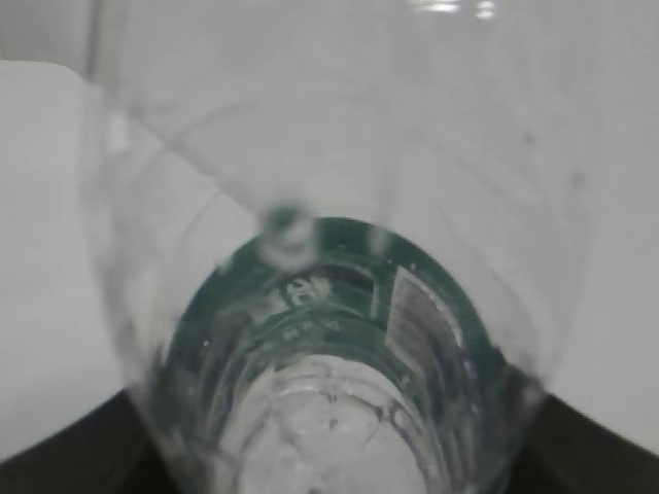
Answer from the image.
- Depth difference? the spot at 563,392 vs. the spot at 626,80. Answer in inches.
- That's about 2.6 inches.
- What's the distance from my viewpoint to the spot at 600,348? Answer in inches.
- Approximately 15.2 inches.
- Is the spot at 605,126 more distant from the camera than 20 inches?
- No
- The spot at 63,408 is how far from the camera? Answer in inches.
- Approximately 12.3 inches.
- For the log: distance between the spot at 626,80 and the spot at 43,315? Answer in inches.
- Approximately 17.1 inches.
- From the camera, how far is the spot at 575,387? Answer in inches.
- Approximately 15.9 inches.
